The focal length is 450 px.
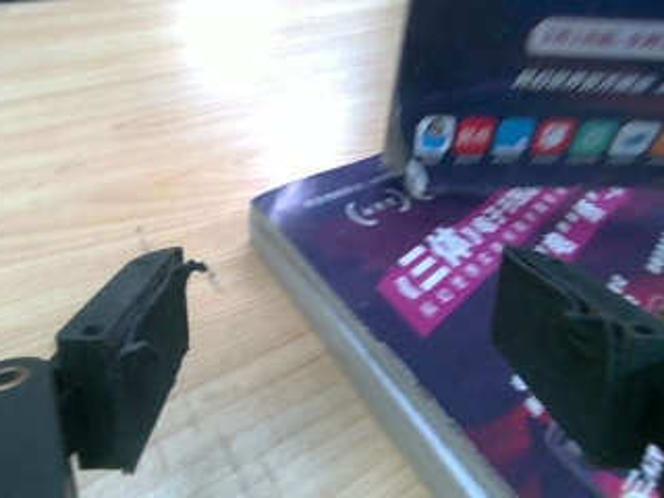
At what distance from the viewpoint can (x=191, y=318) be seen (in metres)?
0.17

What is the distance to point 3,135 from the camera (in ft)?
0.71

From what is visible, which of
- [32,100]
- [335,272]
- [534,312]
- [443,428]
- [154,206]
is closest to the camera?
[534,312]

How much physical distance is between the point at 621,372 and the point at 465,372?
2.84 inches

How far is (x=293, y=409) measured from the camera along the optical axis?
0.500 ft

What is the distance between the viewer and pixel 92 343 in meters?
0.06

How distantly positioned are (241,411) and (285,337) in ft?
0.11

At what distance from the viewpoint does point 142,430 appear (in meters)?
0.07

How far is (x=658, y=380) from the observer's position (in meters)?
0.07

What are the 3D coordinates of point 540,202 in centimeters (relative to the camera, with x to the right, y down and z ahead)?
(9.2, -2.1, 20.7)

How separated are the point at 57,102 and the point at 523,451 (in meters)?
0.28

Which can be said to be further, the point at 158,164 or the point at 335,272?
the point at 158,164

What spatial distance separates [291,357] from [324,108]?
0.17 meters

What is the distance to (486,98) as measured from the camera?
164 millimetres

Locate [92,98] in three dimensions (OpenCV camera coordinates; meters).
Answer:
(-0.139, -0.087, 0.248)

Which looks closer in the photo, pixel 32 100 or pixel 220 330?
pixel 220 330

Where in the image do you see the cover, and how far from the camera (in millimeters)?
(353, 351), 152 millimeters

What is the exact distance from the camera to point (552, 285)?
0.09 m
